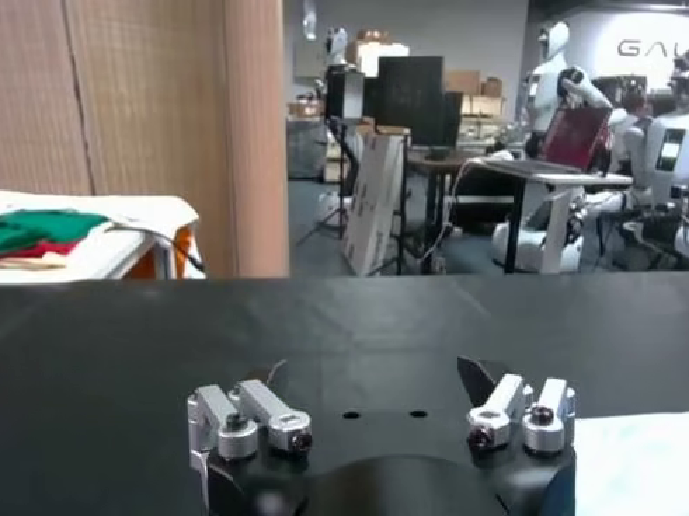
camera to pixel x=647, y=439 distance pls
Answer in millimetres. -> Approximately 307 mm.
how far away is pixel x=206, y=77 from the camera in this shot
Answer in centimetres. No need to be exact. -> It's about 172 cm away.
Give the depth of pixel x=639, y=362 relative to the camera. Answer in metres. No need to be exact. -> Its depth is about 0.43 m.
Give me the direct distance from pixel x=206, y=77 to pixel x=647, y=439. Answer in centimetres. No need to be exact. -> Approximately 177 cm.
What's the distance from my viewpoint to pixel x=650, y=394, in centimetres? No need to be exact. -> Roughly 38 cm.
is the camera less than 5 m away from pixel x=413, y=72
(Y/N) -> Y
